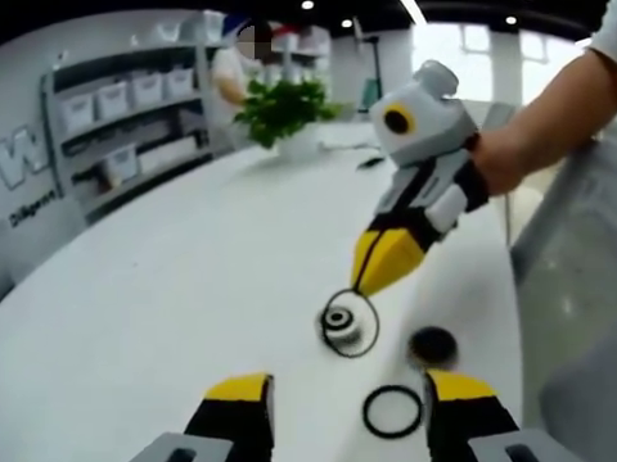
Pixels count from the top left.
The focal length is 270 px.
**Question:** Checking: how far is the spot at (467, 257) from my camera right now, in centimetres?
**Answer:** 30.8 cm

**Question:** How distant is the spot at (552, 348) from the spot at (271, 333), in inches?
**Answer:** 11.3 in

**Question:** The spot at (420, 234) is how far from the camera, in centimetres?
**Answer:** 16.9 cm

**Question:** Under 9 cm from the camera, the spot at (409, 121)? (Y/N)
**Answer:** N

